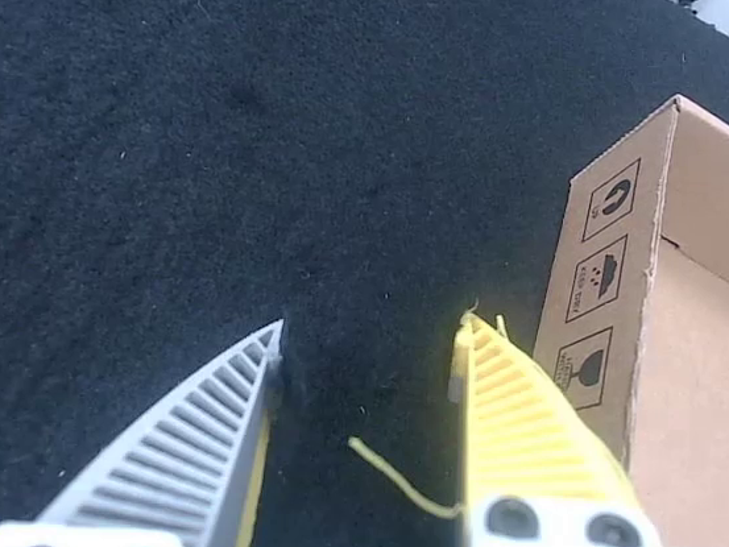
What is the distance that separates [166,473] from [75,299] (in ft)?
0.27

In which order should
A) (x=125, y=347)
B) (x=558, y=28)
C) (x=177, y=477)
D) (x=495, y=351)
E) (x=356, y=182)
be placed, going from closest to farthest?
(x=177, y=477), (x=495, y=351), (x=125, y=347), (x=356, y=182), (x=558, y=28)

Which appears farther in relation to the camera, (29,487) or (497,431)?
(29,487)

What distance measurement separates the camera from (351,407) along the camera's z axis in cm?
17.0

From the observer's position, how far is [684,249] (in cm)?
21.2

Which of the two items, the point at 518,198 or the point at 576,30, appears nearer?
the point at 518,198

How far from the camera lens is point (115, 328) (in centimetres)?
15.6

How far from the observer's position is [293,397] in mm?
166

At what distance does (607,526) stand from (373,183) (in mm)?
140

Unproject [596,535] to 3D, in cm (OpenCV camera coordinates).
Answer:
(3.0, 3.4, 8.0)

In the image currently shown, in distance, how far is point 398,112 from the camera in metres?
0.22

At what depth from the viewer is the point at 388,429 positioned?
172 millimetres

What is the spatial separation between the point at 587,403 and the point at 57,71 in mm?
174

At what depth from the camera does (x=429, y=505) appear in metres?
0.17

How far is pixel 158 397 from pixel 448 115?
14.4cm

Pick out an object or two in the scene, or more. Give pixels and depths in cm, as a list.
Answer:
- box [611, 289]: 16.0 cm

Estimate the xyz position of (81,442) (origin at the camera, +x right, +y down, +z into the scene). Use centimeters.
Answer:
(-6.7, 4.0, 14.4)

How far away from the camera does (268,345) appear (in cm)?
12.5
